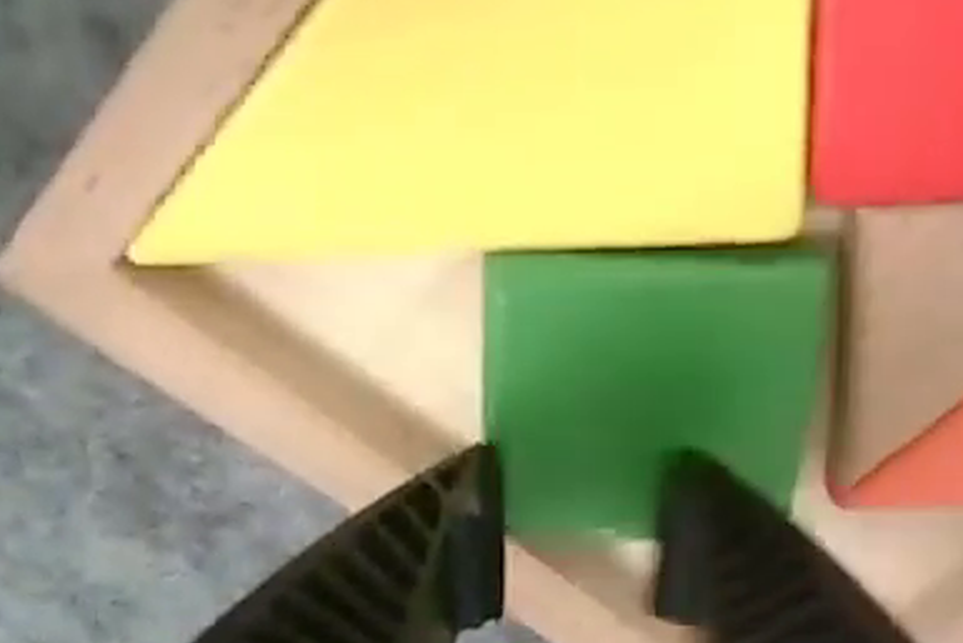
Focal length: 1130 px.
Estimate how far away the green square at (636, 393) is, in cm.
12.1
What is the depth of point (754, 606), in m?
0.100
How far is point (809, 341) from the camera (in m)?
0.119
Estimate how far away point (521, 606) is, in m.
0.135
